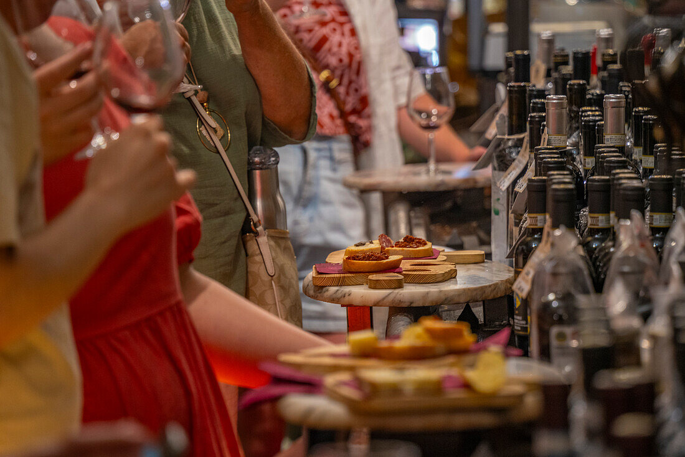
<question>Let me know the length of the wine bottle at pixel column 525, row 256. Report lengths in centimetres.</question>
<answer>30</answer>
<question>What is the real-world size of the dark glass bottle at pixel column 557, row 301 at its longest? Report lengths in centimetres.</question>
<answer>27</answer>
